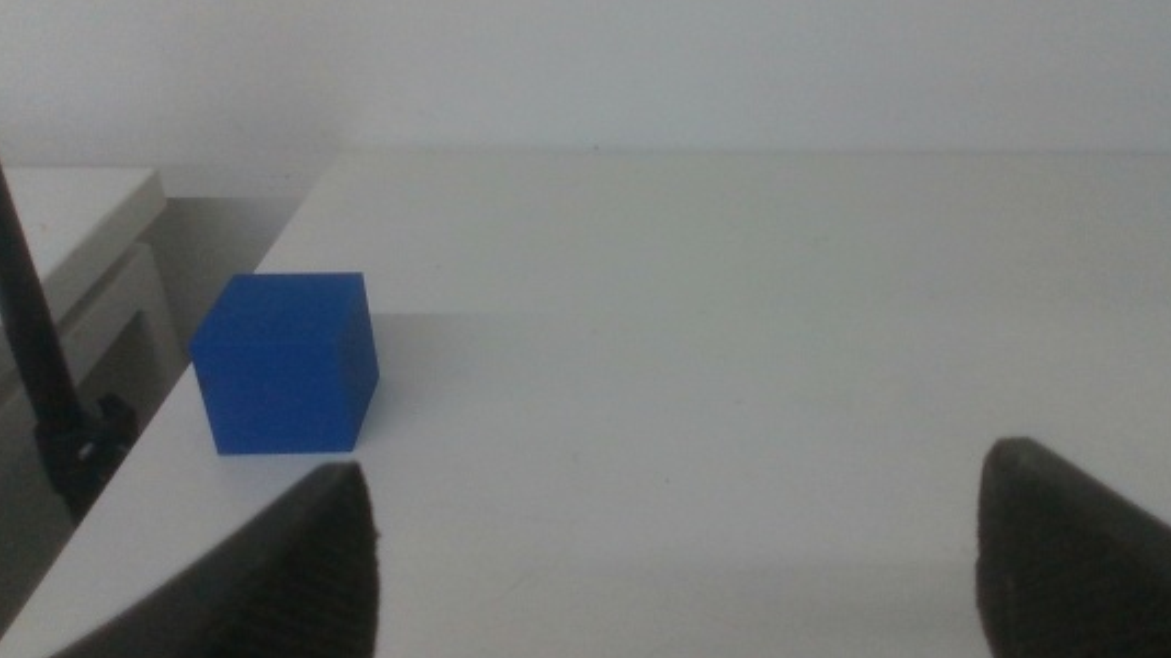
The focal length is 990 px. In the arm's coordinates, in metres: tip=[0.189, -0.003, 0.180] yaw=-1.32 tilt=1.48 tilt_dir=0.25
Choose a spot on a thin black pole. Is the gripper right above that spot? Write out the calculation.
Thin black pole: pixel (5, 251)
Going straight down, the gripper lands: below the image
Offset right in the image ≈ -0.283 m
Offset up in the image ≈ 0.302 m
Image right, in the arm's axes = (cos(yaw), sin(yaw)) = (cos(-1.32), sin(-1.32)) = (0.248, -0.969)
Image up, in the arm's axes = (-sin(yaw), cos(yaw)) = (0.969, 0.248)
Move = offset right × image right + offset up × image up = -0.283 × (0.248, -0.969) + 0.302 × (0.969, 0.248) = (0.222, 0.349) m
New position = tip + move = (0.189, -0.003) + (0.222, 0.349) = (0.411, 0.346) m
Distance to move = √(0.222² + 0.349²) = 0.414 m
Lined up (within 0.02 m)? 0.414 ≥ 0.02, so no
